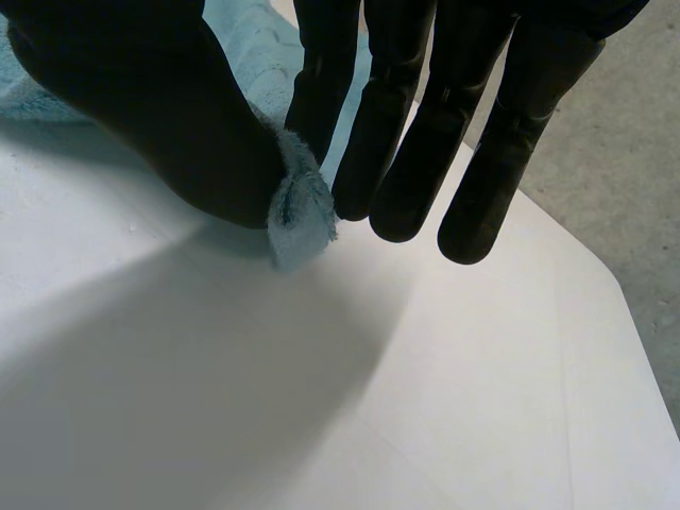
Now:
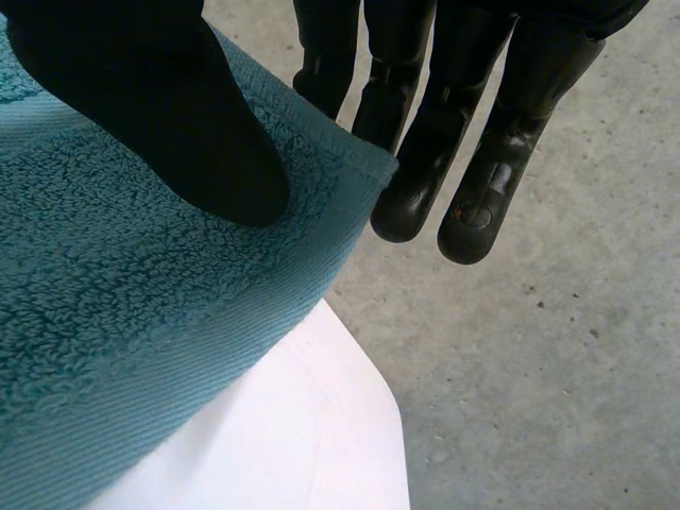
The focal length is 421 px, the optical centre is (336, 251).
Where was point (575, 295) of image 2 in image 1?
out of view
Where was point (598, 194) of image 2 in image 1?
out of view
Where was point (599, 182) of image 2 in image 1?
out of view
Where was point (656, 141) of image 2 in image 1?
out of view
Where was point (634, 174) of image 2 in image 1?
out of view
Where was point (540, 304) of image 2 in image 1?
out of view
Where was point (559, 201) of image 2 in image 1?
out of view
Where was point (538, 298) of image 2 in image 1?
out of view
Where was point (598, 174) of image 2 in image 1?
out of view
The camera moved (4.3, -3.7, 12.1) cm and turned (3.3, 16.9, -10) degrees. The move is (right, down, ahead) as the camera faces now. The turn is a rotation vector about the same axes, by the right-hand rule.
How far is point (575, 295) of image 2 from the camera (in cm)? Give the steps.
In image 1: out of view, so can't triangulate
Estimated depth: about 51.4 cm
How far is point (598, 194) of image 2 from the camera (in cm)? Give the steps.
In image 1: out of view, so can't triangulate
Estimated depth: about 47.9 cm
